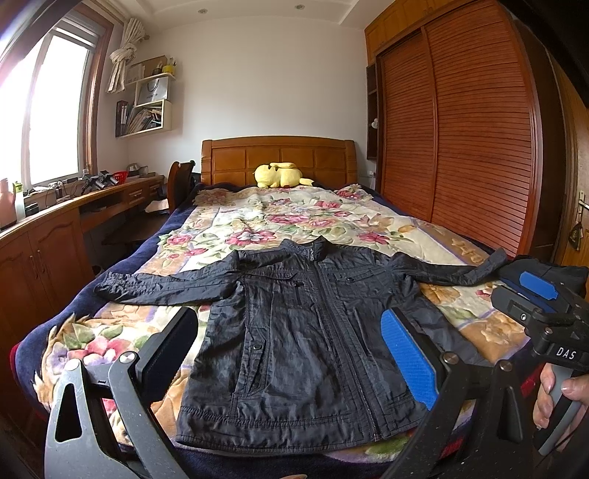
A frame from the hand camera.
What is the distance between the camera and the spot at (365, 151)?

77.4 inches

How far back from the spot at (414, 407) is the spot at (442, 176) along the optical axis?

30.3 inches

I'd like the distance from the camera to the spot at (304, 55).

61.3 inches

